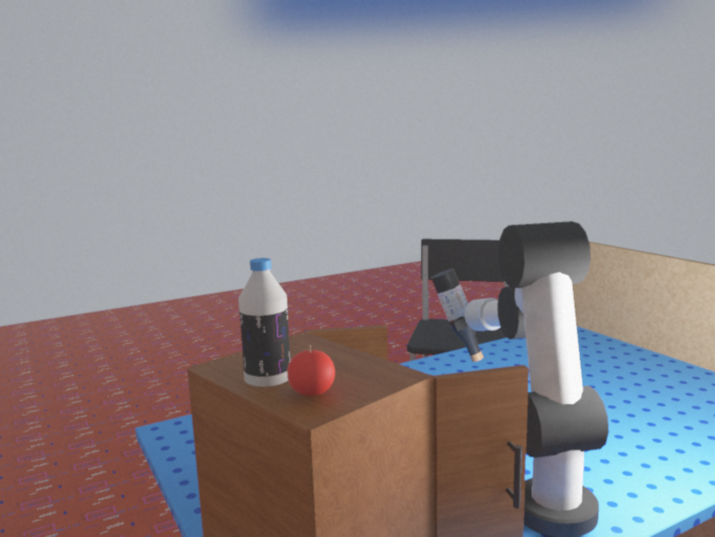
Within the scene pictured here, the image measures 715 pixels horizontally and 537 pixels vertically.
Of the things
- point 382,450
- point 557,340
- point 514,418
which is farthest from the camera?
point 557,340

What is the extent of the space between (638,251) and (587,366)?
0.388m

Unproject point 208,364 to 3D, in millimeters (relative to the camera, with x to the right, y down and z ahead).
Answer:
(-236, 153, 1017)

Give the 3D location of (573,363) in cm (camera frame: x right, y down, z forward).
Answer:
(36.1, 15.9, 107.1)

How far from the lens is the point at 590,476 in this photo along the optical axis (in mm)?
1255

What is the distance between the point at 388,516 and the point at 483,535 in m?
0.193

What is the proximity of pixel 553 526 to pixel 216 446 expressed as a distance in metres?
0.573

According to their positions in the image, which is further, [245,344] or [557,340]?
[557,340]

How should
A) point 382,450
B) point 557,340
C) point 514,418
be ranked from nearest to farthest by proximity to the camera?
1. point 382,450
2. point 514,418
3. point 557,340

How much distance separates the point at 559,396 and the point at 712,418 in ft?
2.139

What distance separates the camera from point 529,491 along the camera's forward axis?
114.9 centimetres

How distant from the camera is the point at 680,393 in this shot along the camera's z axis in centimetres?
161.3

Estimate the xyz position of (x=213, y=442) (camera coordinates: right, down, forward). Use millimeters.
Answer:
(-221, 266, 980)

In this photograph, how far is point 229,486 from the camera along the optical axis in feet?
3.172

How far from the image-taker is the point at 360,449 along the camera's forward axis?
857 mm

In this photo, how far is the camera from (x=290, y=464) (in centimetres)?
82.9

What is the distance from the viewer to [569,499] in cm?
108.8

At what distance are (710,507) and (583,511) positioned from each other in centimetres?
26.4

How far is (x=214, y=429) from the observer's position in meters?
0.970

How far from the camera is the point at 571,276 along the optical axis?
42.81 inches

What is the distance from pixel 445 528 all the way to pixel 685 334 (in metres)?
1.150

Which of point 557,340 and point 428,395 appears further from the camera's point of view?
point 557,340
